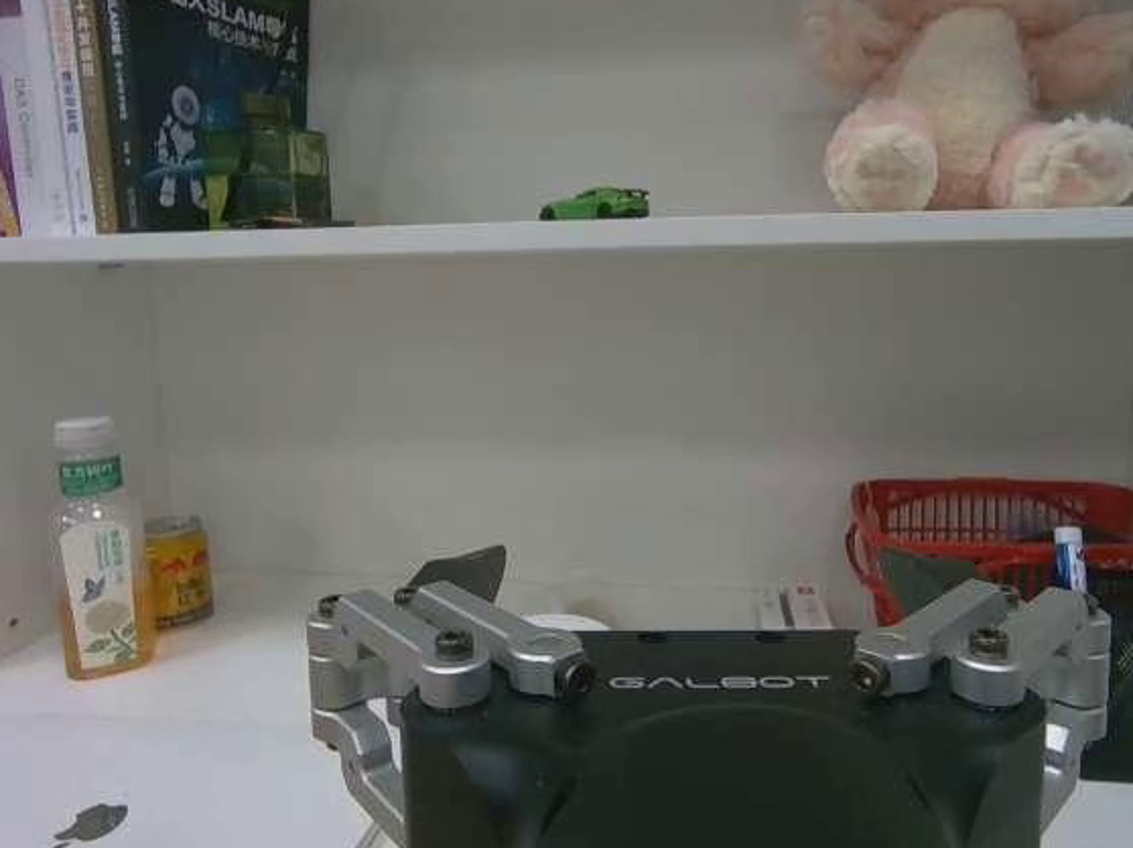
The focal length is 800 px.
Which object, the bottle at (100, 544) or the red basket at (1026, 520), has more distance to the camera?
That would be the red basket.
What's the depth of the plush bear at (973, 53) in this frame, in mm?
Roughly 571 mm.
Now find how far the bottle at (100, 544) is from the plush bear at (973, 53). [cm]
Around 75.6 cm.
